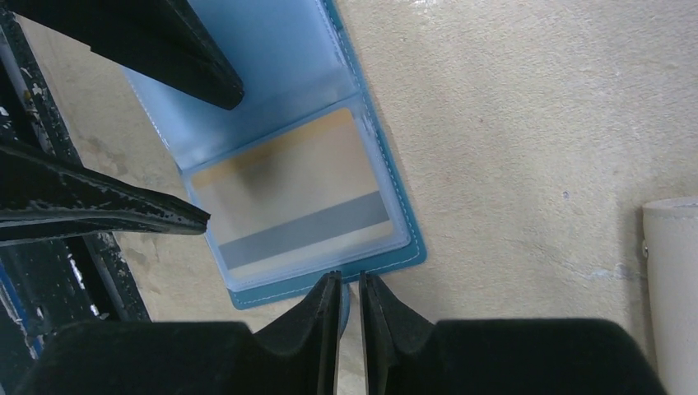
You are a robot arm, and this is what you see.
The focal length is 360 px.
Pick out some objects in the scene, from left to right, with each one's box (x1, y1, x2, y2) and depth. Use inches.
blue plastic case: [125, 0, 426, 309], 5.7 in
white cylinder: [643, 197, 698, 395], 4.4 in

